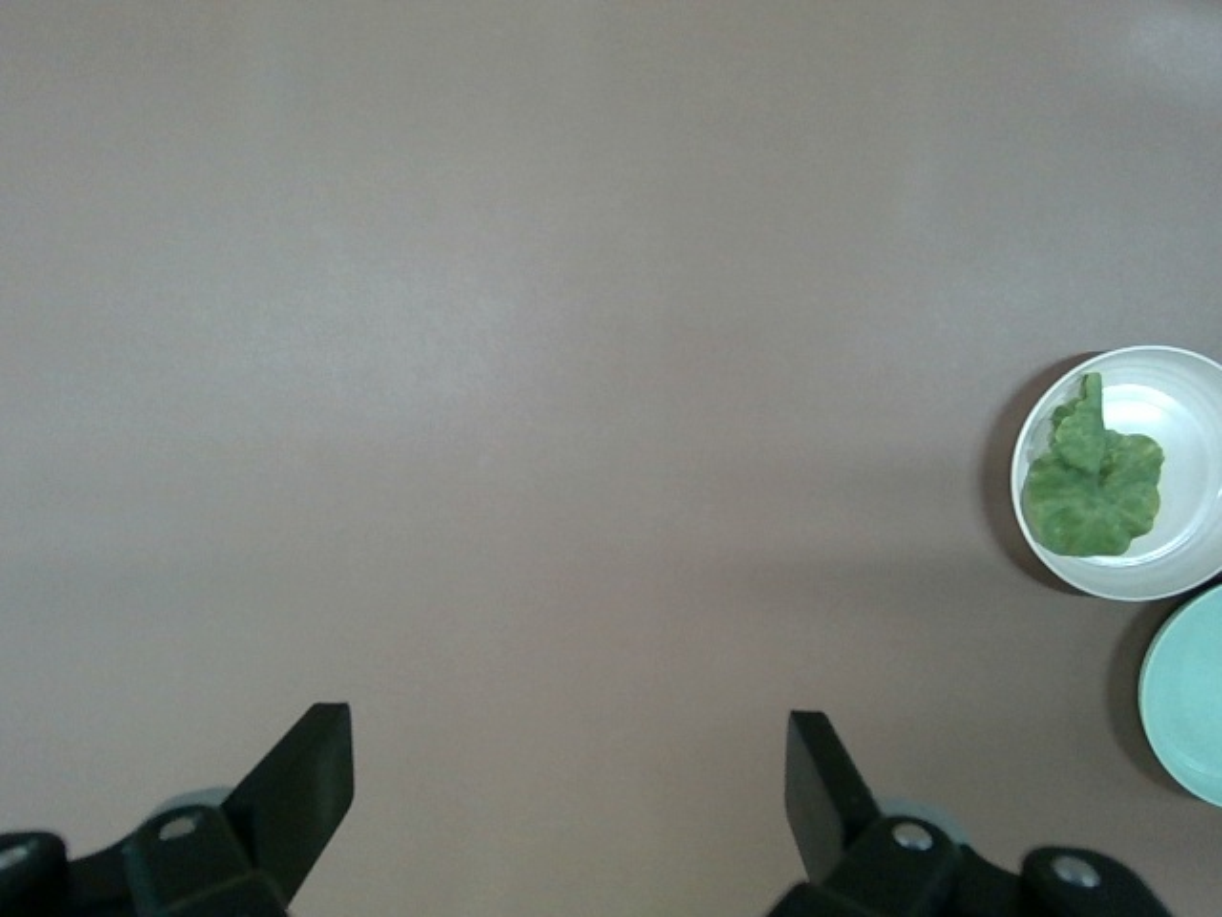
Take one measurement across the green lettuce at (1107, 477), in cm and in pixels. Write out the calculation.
Real span ~ 9.5 cm
Edge pixels: (1047, 451), (1158, 499)
Span in the image = sqrt((1158 - 1047)**2 + (499 - 451)**2) = 121 px
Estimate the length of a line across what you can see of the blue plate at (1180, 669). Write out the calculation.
Real span ~ 14.5 cm
Edge pixels: (1179, 608), (1179, 782)
Span in the image = 782 - 608 = 174 px
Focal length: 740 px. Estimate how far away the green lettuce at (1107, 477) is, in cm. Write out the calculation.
Depth = focal length * real span / span in the image = 740 * 9.5 / 121 = 58.1 cm
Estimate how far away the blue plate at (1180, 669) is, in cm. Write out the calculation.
Depth = focal length * real span / span in the image = 740 * 14.5 / 174 = 61.7 cm
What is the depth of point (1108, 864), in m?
0.096
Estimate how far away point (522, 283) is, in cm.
59.1
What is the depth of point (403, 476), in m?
0.610
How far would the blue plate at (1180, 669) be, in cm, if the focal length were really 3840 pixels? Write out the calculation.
Depth = focal length * real span / span in the image = 3840 * 14.5 / 174 = 320.0 cm
